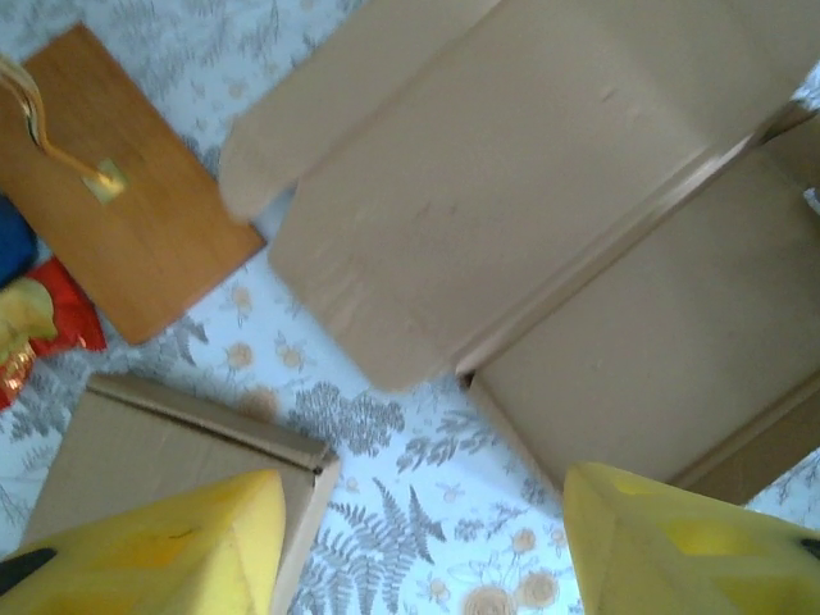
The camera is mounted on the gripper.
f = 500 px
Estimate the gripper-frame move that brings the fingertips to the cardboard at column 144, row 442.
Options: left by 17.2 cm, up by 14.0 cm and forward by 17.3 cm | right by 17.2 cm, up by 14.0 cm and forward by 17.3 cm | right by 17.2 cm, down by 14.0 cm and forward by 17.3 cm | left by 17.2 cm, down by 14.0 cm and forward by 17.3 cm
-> left by 17.2 cm, down by 14.0 cm and forward by 17.3 cm
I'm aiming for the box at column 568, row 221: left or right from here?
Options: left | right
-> right
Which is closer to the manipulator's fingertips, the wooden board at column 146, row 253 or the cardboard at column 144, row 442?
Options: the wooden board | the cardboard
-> the cardboard
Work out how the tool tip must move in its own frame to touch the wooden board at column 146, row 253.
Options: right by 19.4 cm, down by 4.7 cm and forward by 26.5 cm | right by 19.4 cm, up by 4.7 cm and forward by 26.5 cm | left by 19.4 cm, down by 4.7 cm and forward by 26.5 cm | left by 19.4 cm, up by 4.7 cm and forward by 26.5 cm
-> left by 19.4 cm, down by 4.7 cm and forward by 26.5 cm
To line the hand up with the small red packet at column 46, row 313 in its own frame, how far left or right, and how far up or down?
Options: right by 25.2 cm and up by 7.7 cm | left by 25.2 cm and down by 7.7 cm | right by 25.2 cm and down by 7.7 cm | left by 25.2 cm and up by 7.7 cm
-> left by 25.2 cm and down by 7.7 cm
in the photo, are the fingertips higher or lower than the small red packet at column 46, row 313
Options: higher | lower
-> lower
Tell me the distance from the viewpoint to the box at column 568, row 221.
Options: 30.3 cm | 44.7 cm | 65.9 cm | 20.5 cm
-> 30.3 cm
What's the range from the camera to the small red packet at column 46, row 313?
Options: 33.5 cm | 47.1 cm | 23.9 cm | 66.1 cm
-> 33.5 cm
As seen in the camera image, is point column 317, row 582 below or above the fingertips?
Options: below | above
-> below
